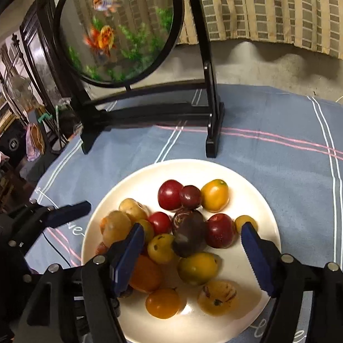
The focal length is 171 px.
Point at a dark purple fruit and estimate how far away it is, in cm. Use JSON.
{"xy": [189, 236], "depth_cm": 16.5}
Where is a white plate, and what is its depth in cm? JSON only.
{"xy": [140, 180], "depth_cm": 25.5}
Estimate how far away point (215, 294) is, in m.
0.137
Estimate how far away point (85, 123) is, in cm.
37.2
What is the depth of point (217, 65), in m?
0.775
